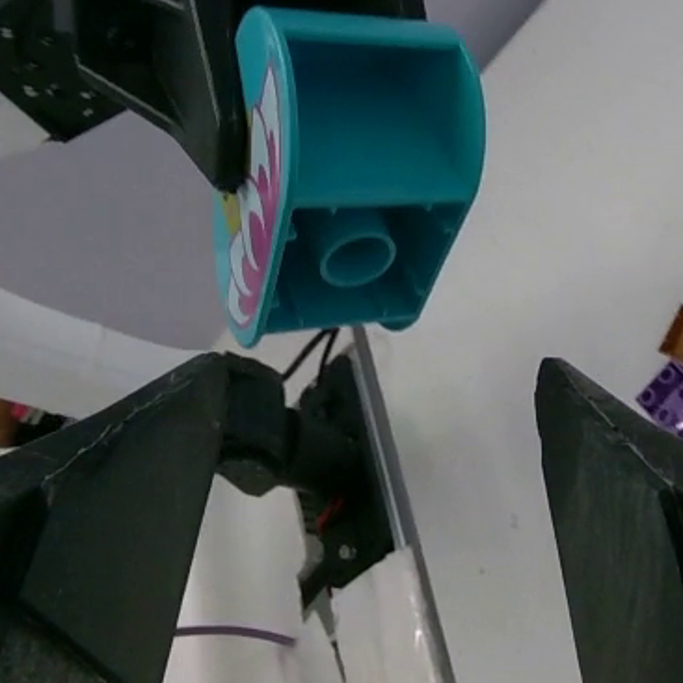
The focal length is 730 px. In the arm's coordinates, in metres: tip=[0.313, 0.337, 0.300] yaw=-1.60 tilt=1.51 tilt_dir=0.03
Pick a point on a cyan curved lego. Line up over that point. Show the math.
Cyan curved lego: pixel (339, 227)
Going straight down, the gripper lands at: (379, 369)
Gap right in the picture: about 0.027 m (measured parallel to the ground, though from here the point appears left of the landing spot)
Gap up in the picture: about 0.003 m
Picture right, in the arm's axes = (cos(yaw), sin(yaw)) = (cos(-1.60), sin(-1.60)) = (-0.029, -1.000)
Picture up, in the arm's axes = (-sin(yaw), cos(yaw)) = (1.000, -0.029)
Move = gap right * picture right + gap up * picture up = 0.027 * (-0.029, -1.000) + 0.003 * (1.000, -0.029) = (0.002, -0.027) m
Goal = tip + move = (0.313, 0.337) + (0.002, -0.027) = (0.315, 0.310) m
Length of the move = sqrt(0.002^2 + (-0.027)^2) = 0.027 m
Lined up before the move (within 0.02 m)? 0.027 >= 0.02, so no
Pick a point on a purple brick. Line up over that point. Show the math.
Purple brick: pixel (674, 399)
Going straight down, the gripper lands at: (379, 369)
Gap right in the picture: about -0.062 m (measured parallel to the ground, though from here the point appears right of the landing spot)
Gap up in the picture: about 0.101 m (measured parallel to the ground, though from here the point appears below the landing spot)
Picture right, in the arm's axes = (cos(yaw), sin(yaw)) = (cos(-1.60), sin(-1.60)) = (-0.029, -1.000)
Picture up, in the arm's axes = (-sin(yaw), cos(yaw)) = (1.000, -0.029)
Move = gap right * picture right + gap up * picture up = -0.062 * (-0.029, -1.000) + 0.101 * (1.000, -0.029) = (0.103, 0.059) m
Goal = tip + move = (0.313, 0.337) + (0.103, 0.059) = (0.416, 0.396) m
Length of the move = sqrt(0.103^2 + 0.059^2) = 0.119 m
Lined up before the move (within 0.02 m)? 0.119 >= 0.02, so no
